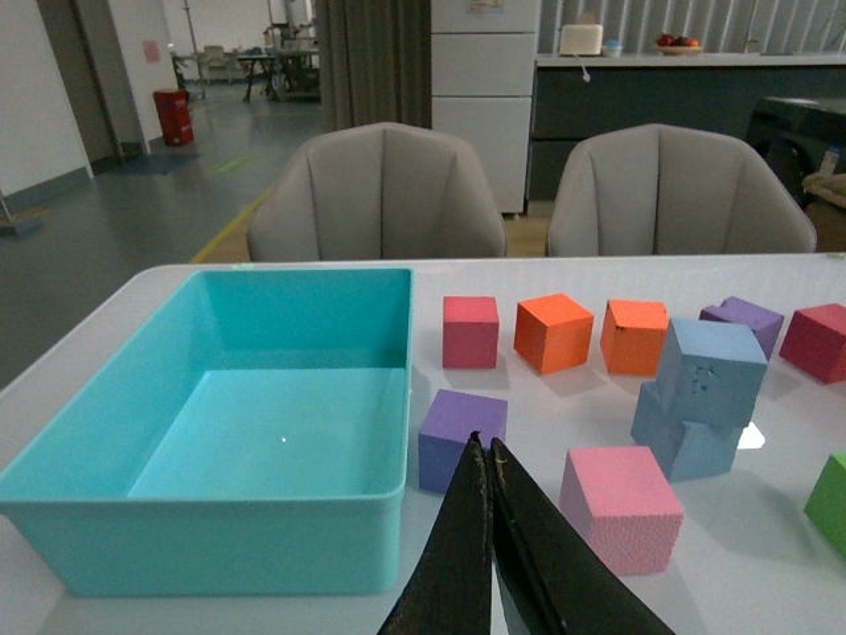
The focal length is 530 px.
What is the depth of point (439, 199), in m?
1.01
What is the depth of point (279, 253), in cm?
99.1
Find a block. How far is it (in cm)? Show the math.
Pixel: (617, 499)
Edge pixels: (619, 448), (624, 575)
Size in pixels = sqrt((624 - 619)**2 + (575 - 448)**2) = 127 px
Physical size ~ 8.4 cm
Distance = focal length * physical size / size in pixels = 530 * 8.4 / 127 = 35.1 cm
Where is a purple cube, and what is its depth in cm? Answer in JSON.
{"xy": [456, 416], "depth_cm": 41.6}
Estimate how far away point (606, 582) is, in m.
0.06
